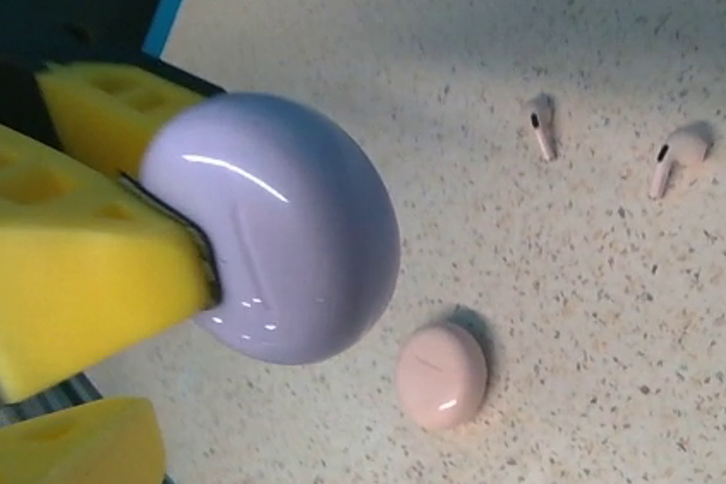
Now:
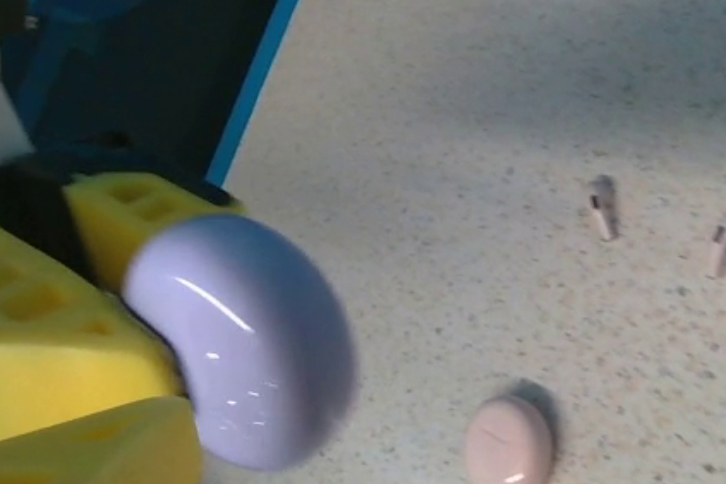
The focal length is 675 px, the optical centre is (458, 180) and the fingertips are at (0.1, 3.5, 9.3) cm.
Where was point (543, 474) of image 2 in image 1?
[476, 400]
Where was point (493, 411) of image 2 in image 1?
[426, 338]
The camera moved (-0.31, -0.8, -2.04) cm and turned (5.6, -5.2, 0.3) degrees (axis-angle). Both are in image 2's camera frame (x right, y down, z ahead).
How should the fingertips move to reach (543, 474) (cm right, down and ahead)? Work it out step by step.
Same point in image 1: (476, 400)
Lens distortion: small
Corrected for the turn = (476, 400) rotated by (-5.6, 5.2, -0.3) degrees = (541, 477)
Shift in y = 477 - 474 = 3 px, too small to triangulate
Estimated depth ≈ 31.0 cm
Right of the camera = (x - centre x) * depth / focal length = (543 - 458) * 31.0 / 675 = 3.9 cm
Down from the camera = (y - centre y) * depth / focal length = (474 - 180) * 31.0 / 675 = 13.5 cm
Offset = (right, down, depth) - fingertips = (3.9, 13.5, 31.0) - (0.1, 3.5, 9.3) = (3.8, 10.0, 21.7) cm
Between the fingers? no
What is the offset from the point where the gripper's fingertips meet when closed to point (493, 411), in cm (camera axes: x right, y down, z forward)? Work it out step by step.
Same point in image 1: (426, 338)
Lens distortion: small
Corrected for the turn = (426, 338) rotated by (-5.6, 5.2, -0.3) degrees = (488, 409)
Shift in x = 488 - 493 = -5 px, too small to triangulate
Estimated depth ≈ 32.9 cm
Right of the camera = (x - centre x) * depth / focal length = (493 - 458) * 32.9 / 675 = 1.7 cm
Down from the camera = (y - centre y) * depth / focal length = (411 - 180) * 32.9 / 675 = 11.3 cm
Offset = (right, down, depth) - fingertips = (1.7, 11.3, 32.9) - (0.1, 3.5, 9.3) = (1.6, 7.8, 23.6) cm
Between the fingers? no
